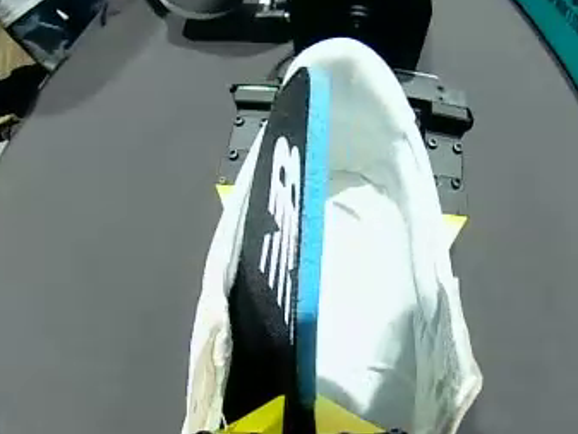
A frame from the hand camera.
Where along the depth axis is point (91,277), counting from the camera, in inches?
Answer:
8.6
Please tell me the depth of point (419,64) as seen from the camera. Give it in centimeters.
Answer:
29.5
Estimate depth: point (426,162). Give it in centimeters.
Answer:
12.7
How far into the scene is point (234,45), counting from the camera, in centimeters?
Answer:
33.6
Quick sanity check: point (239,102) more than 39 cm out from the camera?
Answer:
No.
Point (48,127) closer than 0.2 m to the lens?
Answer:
No.
